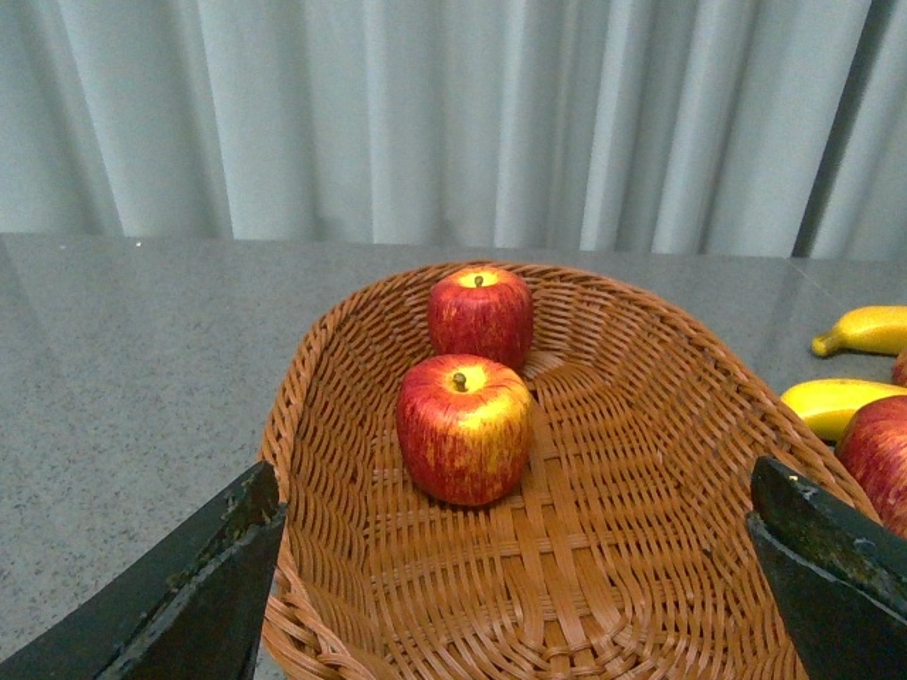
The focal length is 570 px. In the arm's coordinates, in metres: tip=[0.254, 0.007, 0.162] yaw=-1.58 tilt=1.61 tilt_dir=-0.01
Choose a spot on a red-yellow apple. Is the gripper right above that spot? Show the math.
Red-yellow apple: pixel (464, 407)
Going straight down, the gripper lands: below the picture
Offset right in the picture ≈ -0.001 m
Offset up in the picture ≈ 0.136 m
Picture right, in the arm's axes = (cos(yaw), sin(yaw)) = (cos(-1.58), sin(-1.58)) = (-0.009, -1.000)
Picture up, in the arm's axes = (-sin(yaw), cos(yaw)) = (1.000, -0.009)
Move = offset right × picture right + offset up × picture up = -0.001 × (-0.009, -1.000) + 0.136 × (1.000, -0.009) = (0.136, 0.000) m
Goal = tip + move = (0.254, 0.007) + (0.136, 0.000) = (0.390, 0.007) m
Length of the move = √(0.136² + 0.000²) = 0.136 m
Lined up (within 0.02 m)? 0.136 ≥ 0.02, so no
